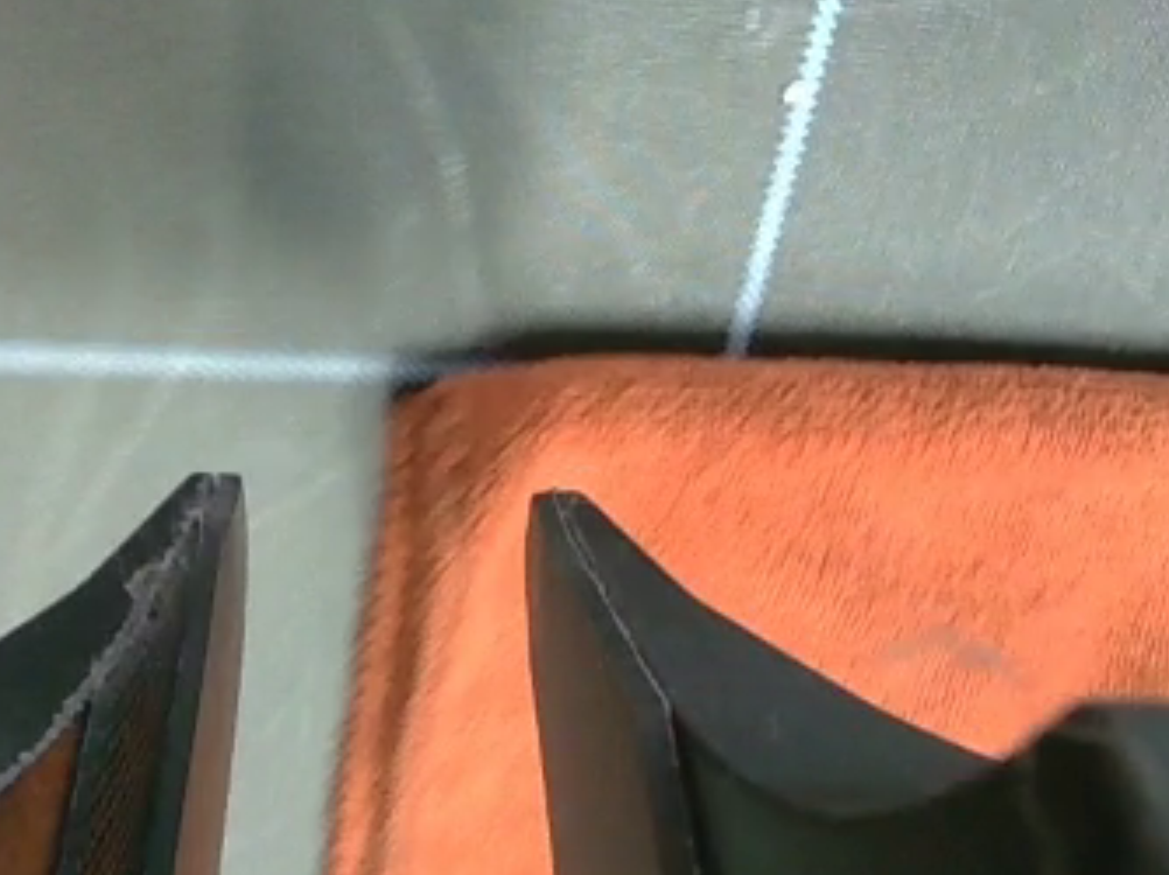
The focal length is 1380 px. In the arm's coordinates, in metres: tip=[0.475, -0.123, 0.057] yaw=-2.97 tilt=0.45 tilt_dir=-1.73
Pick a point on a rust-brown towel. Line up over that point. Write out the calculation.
Rust-brown towel: pixel (992, 544)
Spot straight below the gripper: (341, 346)
Offset right in the image ≈ 0.097 m
Offset up in the image ≈ -0.037 m
Image right, in the arm's axes = (cos(yaw), sin(yaw)) = (cos(-2.97), sin(-2.97)) = (-0.985, -0.171)
Image up, in the arm's axes = (-sin(yaw), cos(yaw)) = (0.171, -0.985)
Move = offset right · image right + offset up · image up = 0.097 · (-0.985, -0.171) + (-0.037) · (0.171, -0.985) = (-0.102, 0.020) m
Target = tip + move = (0.475, -0.123) + (-0.102, 0.020) = (0.373, -0.103) m
Length of the move = √((-0.102)² + 0.020²) = 0.104 m
Lined up before moving (within 0.02 m)? 0.104 ≥ 0.02, so no
